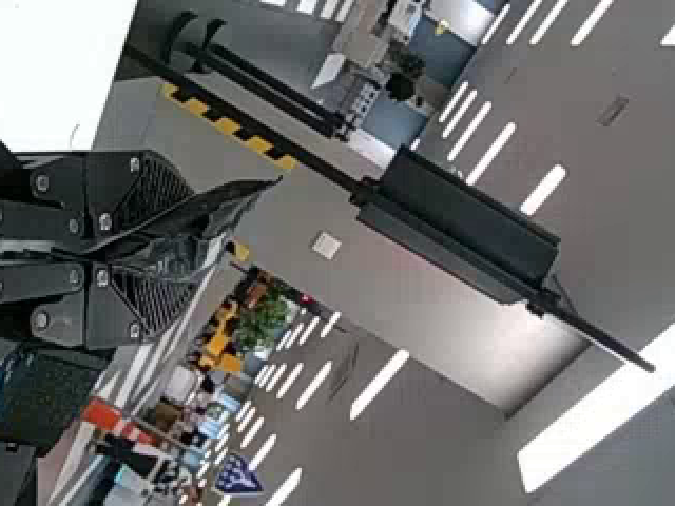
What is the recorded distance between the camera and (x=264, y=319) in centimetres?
945.4

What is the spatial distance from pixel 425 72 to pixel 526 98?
4.88 meters

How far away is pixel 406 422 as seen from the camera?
392.3cm

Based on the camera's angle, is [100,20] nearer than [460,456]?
Yes

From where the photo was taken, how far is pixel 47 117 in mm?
437

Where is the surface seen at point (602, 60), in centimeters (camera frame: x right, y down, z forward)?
(261.6, -191.1, 448.2)

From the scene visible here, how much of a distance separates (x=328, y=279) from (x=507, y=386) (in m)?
1.19

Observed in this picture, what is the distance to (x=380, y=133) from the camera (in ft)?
36.50

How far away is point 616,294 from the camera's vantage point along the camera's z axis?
2547 mm

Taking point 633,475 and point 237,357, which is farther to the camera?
point 237,357

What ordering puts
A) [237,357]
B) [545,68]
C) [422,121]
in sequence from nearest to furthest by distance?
[545,68] < [237,357] < [422,121]

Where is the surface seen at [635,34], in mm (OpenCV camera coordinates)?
(2672, -1958, 4057)

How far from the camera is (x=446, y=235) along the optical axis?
1640 mm

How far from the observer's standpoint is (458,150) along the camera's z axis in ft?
25.50

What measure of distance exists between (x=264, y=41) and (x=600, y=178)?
2.65 meters

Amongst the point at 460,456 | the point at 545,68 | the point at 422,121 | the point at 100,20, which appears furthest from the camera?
the point at 422,121

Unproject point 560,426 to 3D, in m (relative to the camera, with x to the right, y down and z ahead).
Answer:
(1.133, 0.888, 2.323)

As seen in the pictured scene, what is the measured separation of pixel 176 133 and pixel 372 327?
1466 mm

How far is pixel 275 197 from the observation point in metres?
2.36

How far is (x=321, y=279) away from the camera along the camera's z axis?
2.51 m

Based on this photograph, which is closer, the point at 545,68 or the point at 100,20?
the point at 100,20

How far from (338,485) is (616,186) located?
11.928 feet

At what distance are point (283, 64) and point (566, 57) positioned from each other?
3.61m
